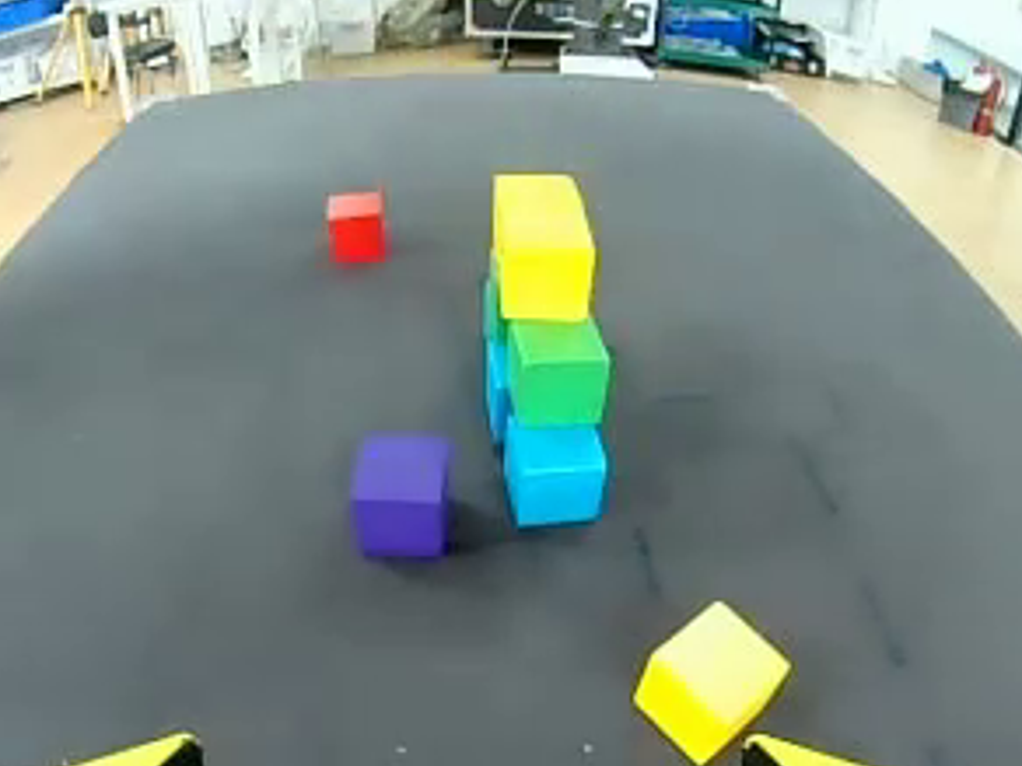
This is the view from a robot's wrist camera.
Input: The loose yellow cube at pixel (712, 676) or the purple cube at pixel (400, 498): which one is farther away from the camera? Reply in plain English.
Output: When the loose yellow cube at pixel (712, 676) and the purple cube at pixel (400, 498) are compared by camera distance, the farther is the purple cube.
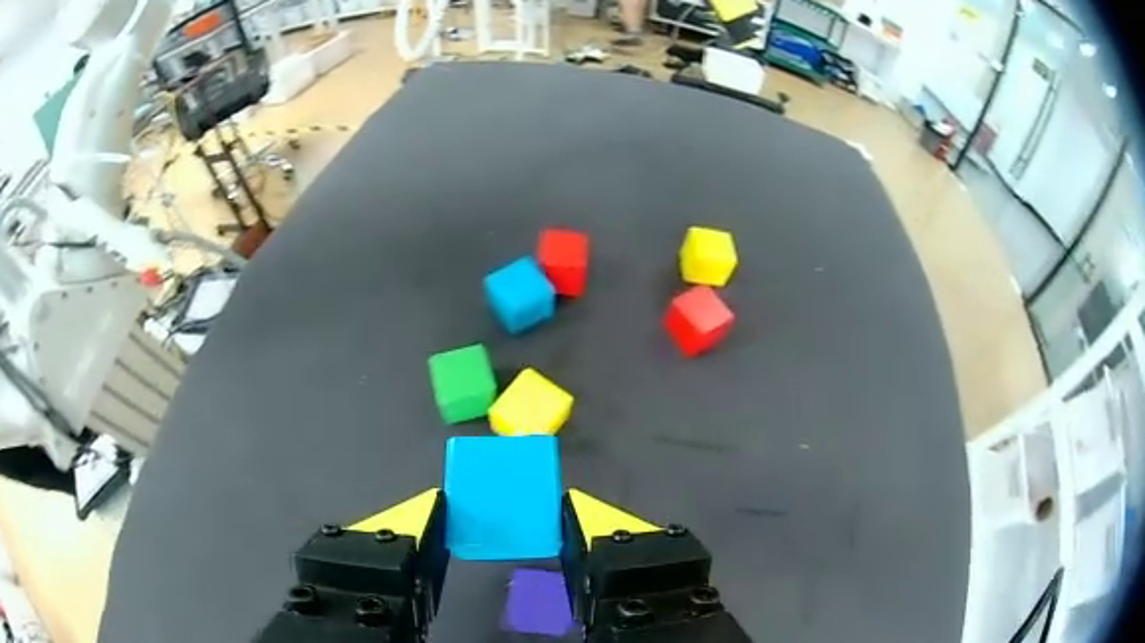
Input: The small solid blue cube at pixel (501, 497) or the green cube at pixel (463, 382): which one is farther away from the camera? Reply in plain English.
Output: When the small solid blue cube at pixel (501, 497) and the green cube at pixel (463, 382) are compared by camera distance, the farther is the green cube.
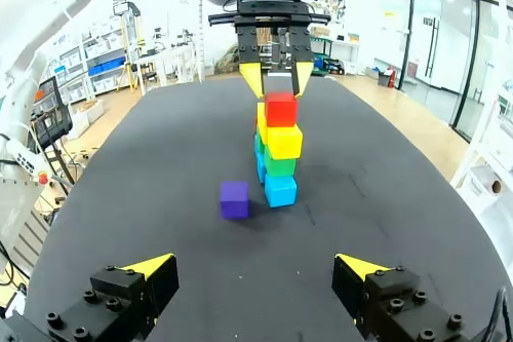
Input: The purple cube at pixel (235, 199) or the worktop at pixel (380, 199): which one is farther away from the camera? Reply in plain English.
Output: When the purple cube at pixel (235, 199) and the worktop at pixel (380, 199) are compared by camera distance, the farther is the worktop.
